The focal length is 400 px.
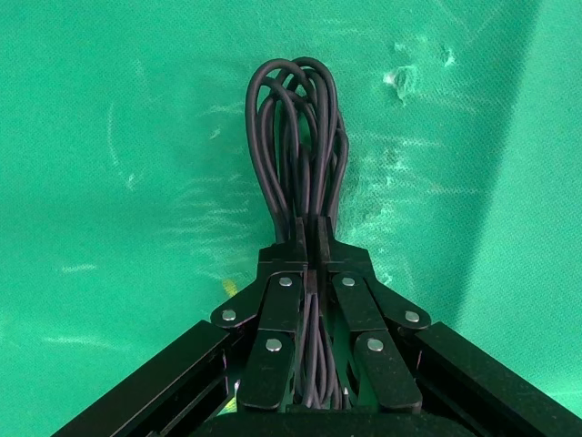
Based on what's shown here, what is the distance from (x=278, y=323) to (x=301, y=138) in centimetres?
10.2

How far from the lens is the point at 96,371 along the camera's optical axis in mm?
218

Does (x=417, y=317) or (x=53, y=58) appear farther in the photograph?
(x=53, y=58)

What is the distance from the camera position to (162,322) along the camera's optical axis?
209 mm

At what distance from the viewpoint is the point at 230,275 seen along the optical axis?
0.663 ft

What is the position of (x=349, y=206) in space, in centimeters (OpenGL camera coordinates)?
(2.8, 0.6, -19.1)

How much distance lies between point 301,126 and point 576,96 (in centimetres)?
12.2

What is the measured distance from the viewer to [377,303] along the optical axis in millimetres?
113

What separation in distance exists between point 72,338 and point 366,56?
0.210 meters

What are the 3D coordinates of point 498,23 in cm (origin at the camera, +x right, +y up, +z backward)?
(9.0, 8.5, -17.2)

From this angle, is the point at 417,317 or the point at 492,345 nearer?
the point at 417,317

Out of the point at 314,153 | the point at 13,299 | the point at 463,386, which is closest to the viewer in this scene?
the point at 463,386

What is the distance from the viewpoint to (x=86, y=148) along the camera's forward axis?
19.6 centimetres

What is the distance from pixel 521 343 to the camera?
196 millimetres

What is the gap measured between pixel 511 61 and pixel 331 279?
0.132 meters

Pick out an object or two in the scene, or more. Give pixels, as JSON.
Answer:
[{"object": "data cable", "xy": [296, 137]}]

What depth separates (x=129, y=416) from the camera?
74 mm

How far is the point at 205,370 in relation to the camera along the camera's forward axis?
0.091 meters
